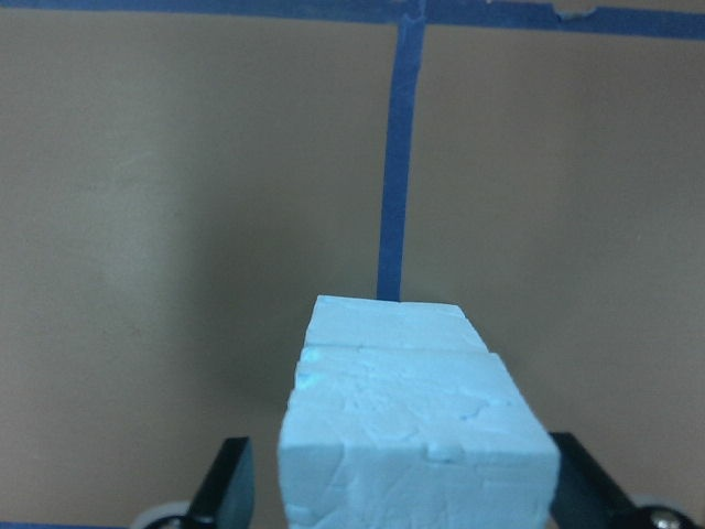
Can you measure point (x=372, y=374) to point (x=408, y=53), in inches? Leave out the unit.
5.0

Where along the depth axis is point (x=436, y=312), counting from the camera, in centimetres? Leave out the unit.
20.5

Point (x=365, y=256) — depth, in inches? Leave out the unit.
8.5

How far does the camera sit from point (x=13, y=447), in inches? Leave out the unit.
9.3

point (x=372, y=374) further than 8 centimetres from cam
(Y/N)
Y

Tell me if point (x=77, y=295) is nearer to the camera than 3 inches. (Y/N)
N

